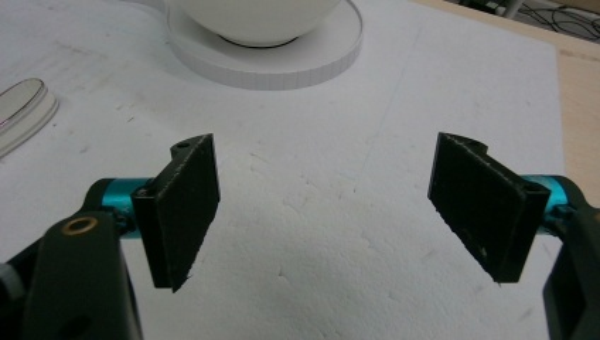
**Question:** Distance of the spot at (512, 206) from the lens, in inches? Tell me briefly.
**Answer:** The depth of the spot at (512, 206) is 3.0 in.

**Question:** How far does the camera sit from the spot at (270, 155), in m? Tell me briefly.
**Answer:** From where the picture was taken, the spot at (270, 155) is about 0.190 m away.

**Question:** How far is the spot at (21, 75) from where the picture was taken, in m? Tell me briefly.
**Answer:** The camera is separated from the spot at (21, 75) by 0.215 m.

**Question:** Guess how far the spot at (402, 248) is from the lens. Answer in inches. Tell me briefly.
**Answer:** The spot at (402, 248) is at a depth of 6.3 in.

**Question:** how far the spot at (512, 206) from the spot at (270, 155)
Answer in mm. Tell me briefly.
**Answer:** Measured point to point, the spot at (512, 206) and the spot at (270, 155) are 135 mm apart.

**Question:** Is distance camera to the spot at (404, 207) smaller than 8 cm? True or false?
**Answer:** false

